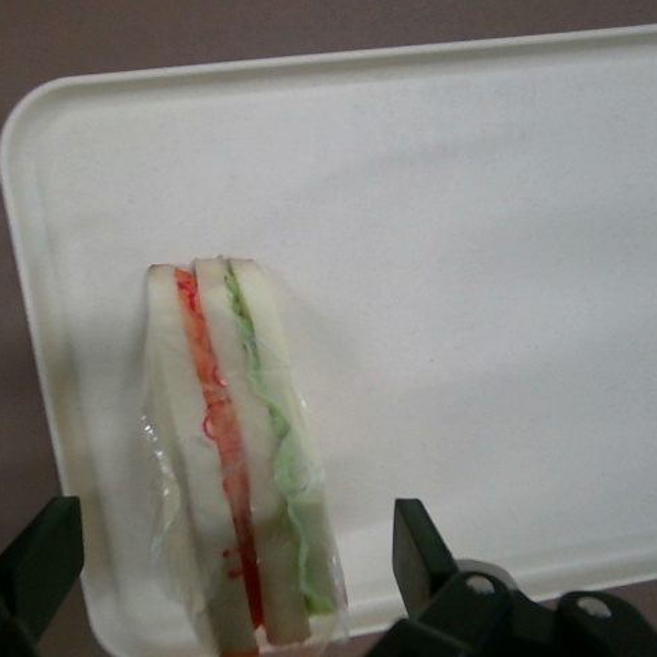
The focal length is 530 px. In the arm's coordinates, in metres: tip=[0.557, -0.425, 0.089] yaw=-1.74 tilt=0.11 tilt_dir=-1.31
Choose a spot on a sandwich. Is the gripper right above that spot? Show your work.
Sandwich: at (238, 459)
Spot straight below the gripper: (242, 505)
Offset right in the image ≈ -0.001 m
Offset up in the image ≈ 0.011 m
Image right, in the arm's axes = (cos(yaw), sin(yaw)) = (cos(-1.74), sin(-1.74)) = (-0.168, -0.986)
Image up, in the arm's axes = (-sin(yaw), cos(yaw)) = (0.986, -0.168)
Move = offset right · image right + offset up · image up = -0.001 · (-0.168, -0.986) + 0.011 · (0.986, -0.168) = (0.011, -0.001) m
New position = tip + move = (0.557, -0.425) + (0.011, -0.001) = (0.568, -0.426) m
Length of the move = √(0.011² + (-0.001)²) = 0.011 m
Lined up (within 0.02 m)? 0.011 < 0.02, so yes
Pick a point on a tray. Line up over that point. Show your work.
Tray: at (497, 247)
Spot straight below the gripper: (242, 505)
Offset right in the image ≈ 0.122 m
Offset up in the image ≈ 0.082 m
Image right, in the arm's axes = (cos(yaw), sin(yaw)) = (cos(-1.74), sin(-1.74)) = (-0.168, -0.986)
Image up, in the arm's axes = (-sin(yaw), cos(yaw)) = (0.986, -0.168)
Move = offset right · image right + offset up · image up = 0.122 · (-0.168, -0.986) + 0.082 · (0.986, -0.168) = (0.060, -0.134) m
New position = tip + move = (0.557, -0.425) + (0.060, -0.134) = (0.617, -0.559) m
Length of the move = √(0.060² + (-0.134)²) = 0.147 m
Lined up to begin with (within 0.02 m)? 0.147 ≥ 0.02, so no
